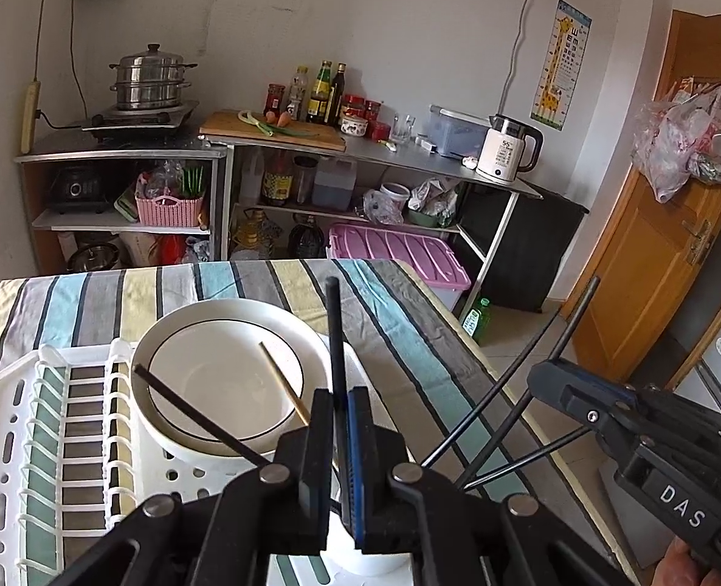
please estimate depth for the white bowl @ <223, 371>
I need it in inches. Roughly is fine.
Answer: 11 inches
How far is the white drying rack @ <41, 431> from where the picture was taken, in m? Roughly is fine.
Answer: 0.21 metres
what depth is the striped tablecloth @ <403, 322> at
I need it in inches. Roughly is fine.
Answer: 19 inches
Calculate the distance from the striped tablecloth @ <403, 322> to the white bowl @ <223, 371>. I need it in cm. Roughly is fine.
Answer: 26 centimetres
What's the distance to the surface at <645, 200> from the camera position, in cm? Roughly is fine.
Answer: 140 centimetres
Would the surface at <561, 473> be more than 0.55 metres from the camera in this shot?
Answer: No
